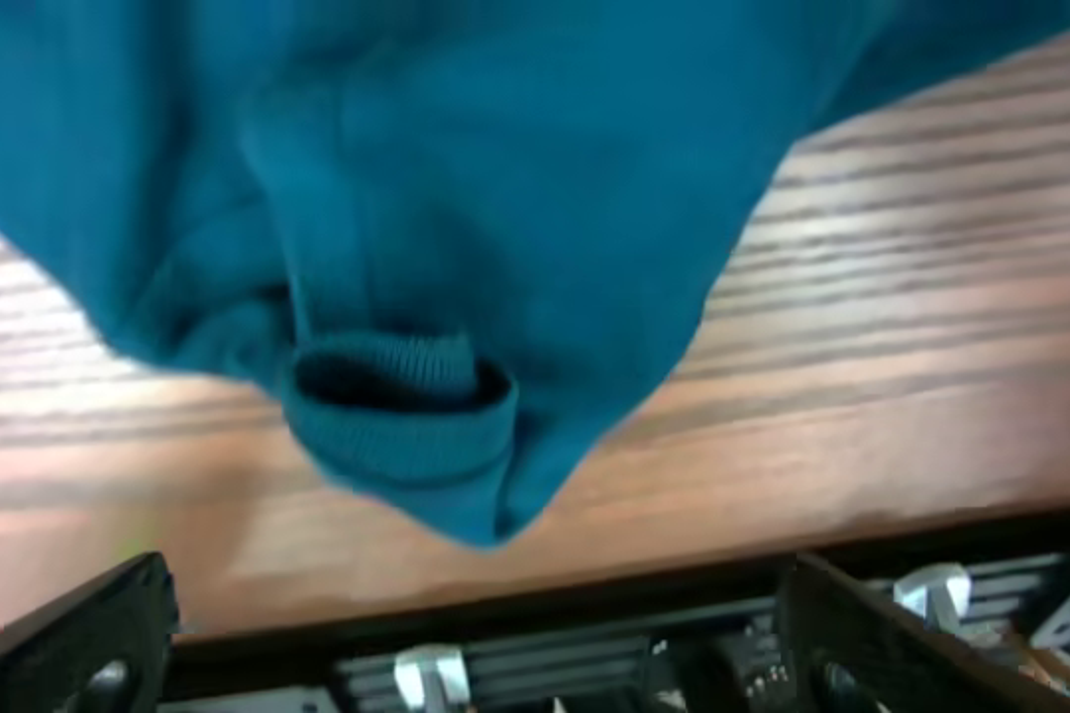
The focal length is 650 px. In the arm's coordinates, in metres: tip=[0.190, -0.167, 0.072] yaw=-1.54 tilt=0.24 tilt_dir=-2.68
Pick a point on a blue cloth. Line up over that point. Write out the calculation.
Blue cloth: pixel (385, 206)
Going straight down, the gripper lands at: (453, 363)
Offset right in the picture ≈ -0.013 m
Offset up in the picture ≈ 0.025 m
Picture right, in the arm's axes = (cos(yaw), sin(yaw)) = (cos(-1.54), sin(-1.54)) = (0.031, -1.000)
Picture up, in the arm's axes = (-sin(yaw), cos(yaw)) = (1.000, 0.031)
Move = offset right * picture right + offset up * picture up = -0.013 * (0.031, -1.000) + 0.025 * (1.000, 0.031) = (0.025, 0.014) m
New position = tip + move = (0.190, -0.167) + (0.025, 0.014) = (0.215, -0.153) m
Distance to move = sqrt(0.025^2 + 0.014^2) = 0.029 m
Lined up before moving (within 0.02 m)? 0.029 >= 0.02, so no
